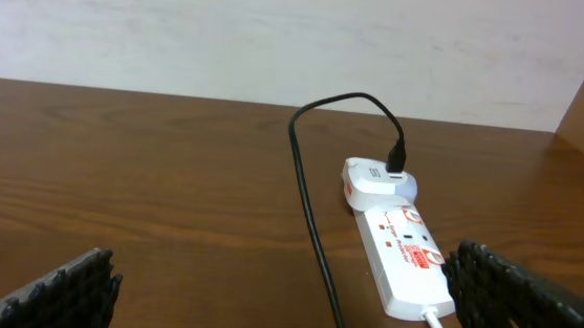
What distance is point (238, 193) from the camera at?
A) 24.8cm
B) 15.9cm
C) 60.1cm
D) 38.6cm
D) 38.6cm
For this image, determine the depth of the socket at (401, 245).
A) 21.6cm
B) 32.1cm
B) 32.1cm
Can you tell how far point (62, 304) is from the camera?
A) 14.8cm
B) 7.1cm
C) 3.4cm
B) 7.1cm
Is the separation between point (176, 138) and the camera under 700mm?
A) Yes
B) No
A) Yes
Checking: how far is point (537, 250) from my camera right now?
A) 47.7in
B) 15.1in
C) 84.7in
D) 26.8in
B) 15.1in
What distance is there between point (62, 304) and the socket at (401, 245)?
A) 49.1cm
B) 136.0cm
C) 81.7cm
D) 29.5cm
D) 29.5cm
